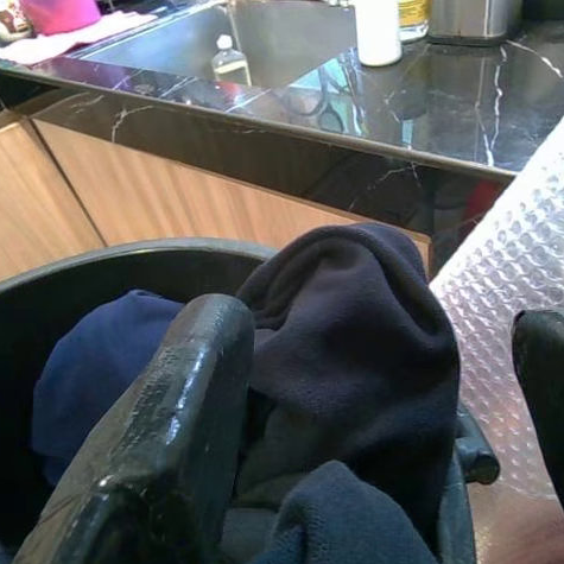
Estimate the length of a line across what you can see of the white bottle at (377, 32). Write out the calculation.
Real span: about 5.5 cm
Opposite edges: (357, 34), (399, 30)
Span in the image = sqrt((399 - 357)^2 + (34 - 30)^2) = 42 px
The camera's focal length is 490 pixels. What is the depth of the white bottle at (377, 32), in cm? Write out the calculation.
Distance from the camera = focal length * real span / span in the image = 490 * 5.5 / 42 = 64.2 cm
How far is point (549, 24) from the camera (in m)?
0.663
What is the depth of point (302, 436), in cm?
14.1
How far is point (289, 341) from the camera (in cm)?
14.9
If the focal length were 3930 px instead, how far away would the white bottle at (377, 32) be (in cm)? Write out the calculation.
Distance from the camera = focal length * real span / span in the image = 3930 * 5.5 / 42 = 514.6 cm
